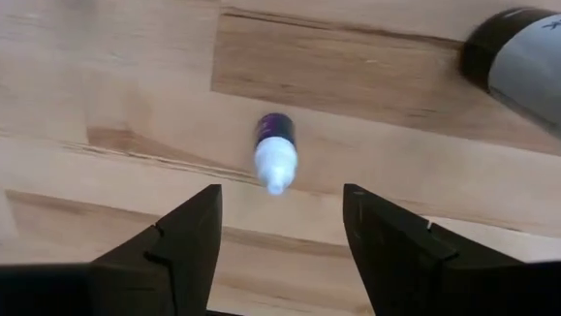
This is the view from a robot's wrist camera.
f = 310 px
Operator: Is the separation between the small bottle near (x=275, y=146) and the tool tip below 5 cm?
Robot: yes
